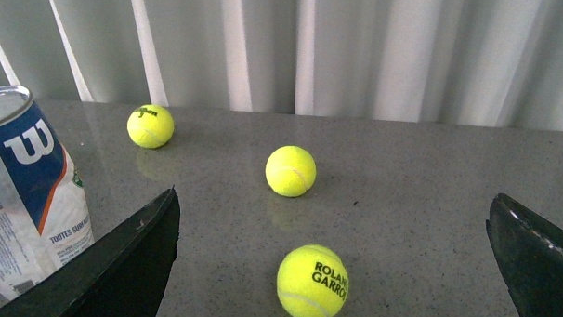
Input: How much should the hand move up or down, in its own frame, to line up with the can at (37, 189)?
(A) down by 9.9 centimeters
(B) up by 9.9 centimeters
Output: A
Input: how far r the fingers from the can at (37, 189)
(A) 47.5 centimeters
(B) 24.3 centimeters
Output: B
